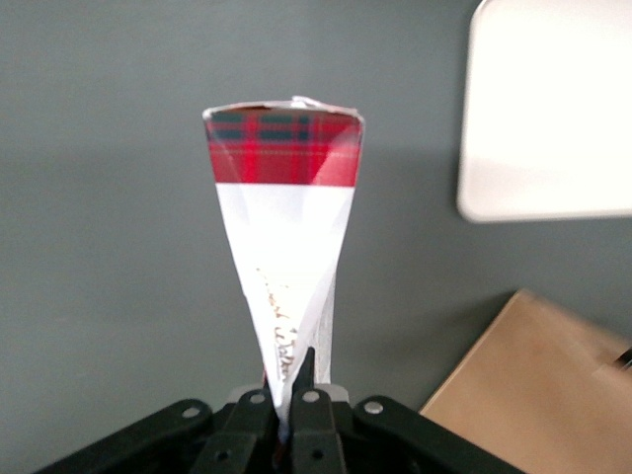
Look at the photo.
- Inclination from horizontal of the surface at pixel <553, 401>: 89°
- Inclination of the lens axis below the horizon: 68°
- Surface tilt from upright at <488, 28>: 89°
